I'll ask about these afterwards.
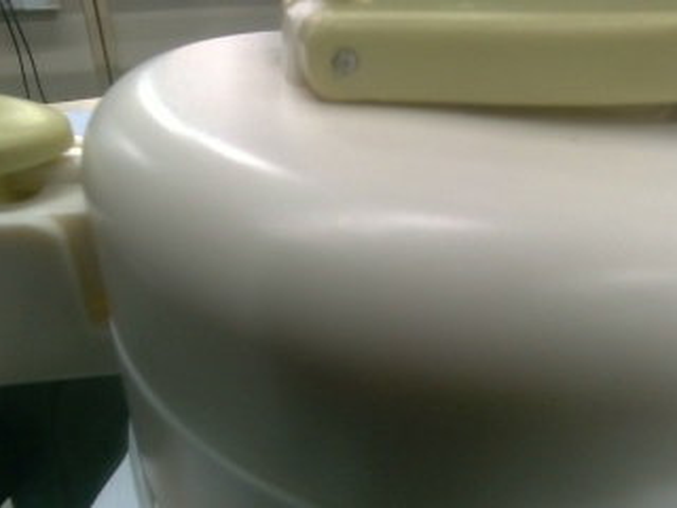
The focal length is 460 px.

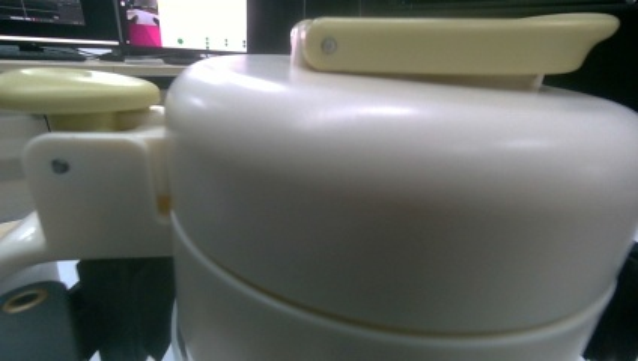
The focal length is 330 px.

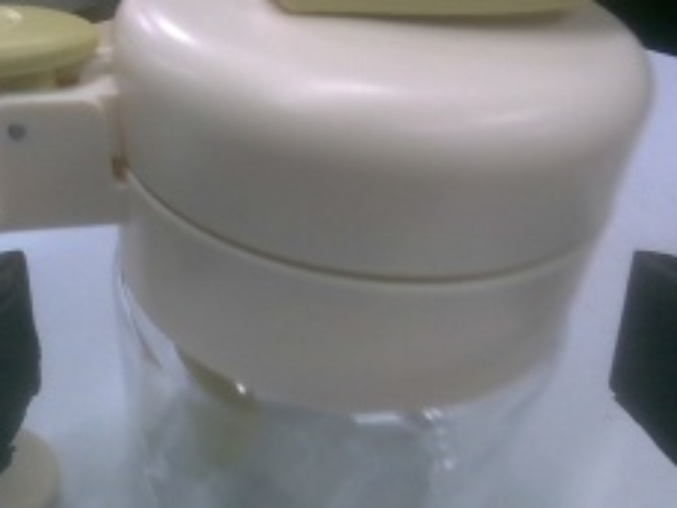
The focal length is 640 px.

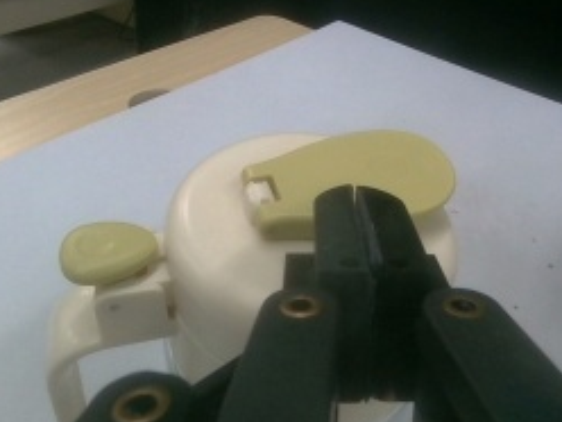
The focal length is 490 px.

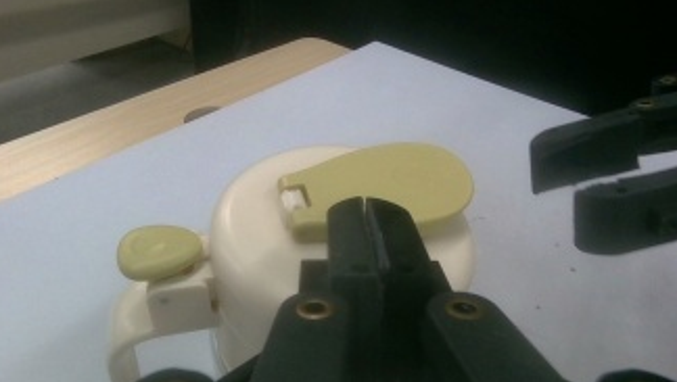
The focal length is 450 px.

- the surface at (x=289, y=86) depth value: 45 centimetres
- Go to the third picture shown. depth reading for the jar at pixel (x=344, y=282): 8 centimetres
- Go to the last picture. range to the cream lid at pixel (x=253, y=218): 11 centimetres
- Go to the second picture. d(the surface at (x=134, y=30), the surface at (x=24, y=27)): 35 centimetres
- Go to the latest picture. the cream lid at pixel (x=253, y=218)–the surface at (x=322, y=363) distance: 6 centimetres
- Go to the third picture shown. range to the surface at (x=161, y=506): 14 centimetres
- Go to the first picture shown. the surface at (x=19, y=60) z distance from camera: 114 centimetres
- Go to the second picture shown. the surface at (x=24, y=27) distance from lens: 115 centimetres
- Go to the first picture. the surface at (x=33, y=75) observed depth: 117 centimetres
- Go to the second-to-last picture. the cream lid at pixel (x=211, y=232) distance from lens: 12 centimetres
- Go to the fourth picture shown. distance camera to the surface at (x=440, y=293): 7 centimetres
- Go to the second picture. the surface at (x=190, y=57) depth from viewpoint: 137 centimetres
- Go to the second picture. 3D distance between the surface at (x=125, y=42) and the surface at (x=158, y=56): 12 centimetres
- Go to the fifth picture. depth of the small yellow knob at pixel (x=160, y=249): 12 centimetres
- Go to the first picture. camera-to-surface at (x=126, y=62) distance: 133 centimetres
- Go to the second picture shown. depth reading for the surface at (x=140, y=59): 131 centimetres
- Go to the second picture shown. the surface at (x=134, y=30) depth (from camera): 126 centimetres
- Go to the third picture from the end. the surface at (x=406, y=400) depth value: 9 centimetres
